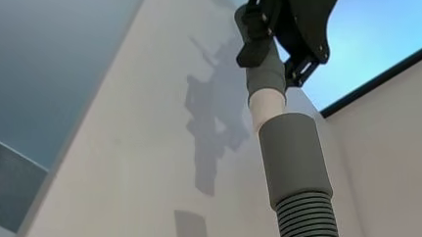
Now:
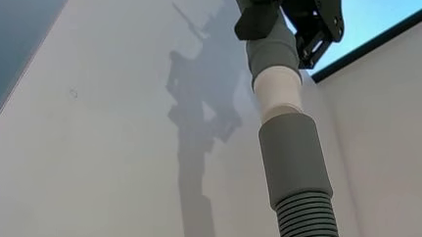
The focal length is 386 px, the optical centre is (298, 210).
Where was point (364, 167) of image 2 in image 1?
[372, 197]
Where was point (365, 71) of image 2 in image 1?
[371, 106]
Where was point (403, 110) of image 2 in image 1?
[408, 142]
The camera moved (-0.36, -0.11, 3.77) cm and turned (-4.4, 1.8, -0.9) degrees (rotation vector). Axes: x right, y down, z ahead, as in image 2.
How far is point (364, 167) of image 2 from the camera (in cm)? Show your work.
Match in image 1: (372, 197)
Lens distortion: small
With the camera's turn undone = (372, 197) rotated by (4.4, -1.8, 0.9) degrees = (360, 168)
Parallax in x = 360 − 364 = -4 px, too small to triangulate
Depth ≈ 86.6 cm
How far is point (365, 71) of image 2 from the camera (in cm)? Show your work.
Match in image 1: (371, 106)
Lens distortion: small
With the camera's turn undone = (371, 106) rotated by (4.4, -1.8, 0.9) degrees = (362, 75)
Parallax in y = 75 − 71 = 4 px, too small to triangulate
Depth ≈ 100.3 cm
